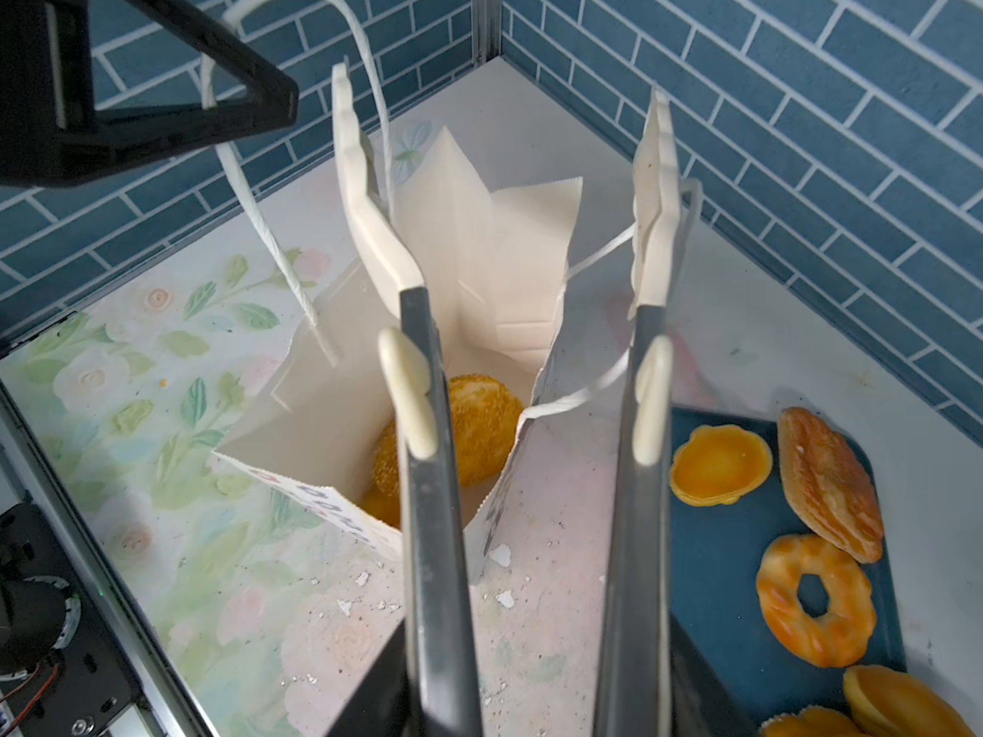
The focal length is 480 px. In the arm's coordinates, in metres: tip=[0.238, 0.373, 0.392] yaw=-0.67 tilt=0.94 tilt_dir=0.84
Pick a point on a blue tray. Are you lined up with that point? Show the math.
Blue tray: pixel (719, 539)
Going straight down, the gripper lands at: (488, 627)
Gap right in the image ≈ 0.225 m
Gap up in the image ≈ 0.071 m
Image right, in the arm's axes = (cos(yaw), sin(yaw)) = (cos(-0.67), sin(-0.67)) = (0.784, -0.621)
Image up, in the arm's axes = (-sin(yaw), cos(yaw)) = (0.621, 0.784)
Move = gap right × image right + gap up × image up = 0.225 × (0.784, -0.621) + 0.071 × (0.621, 0.784) = (0.220, -0.084) m
Goal = tip + move = (0.238, 0.373) + (0.220, -0.084) = (0.458, 0.289) m
Distance to move = √(0.220² + (-0.084)²) = 0.235 m
Lined up (within 0.02 m)? 0.235 ≥ 0.02, so no
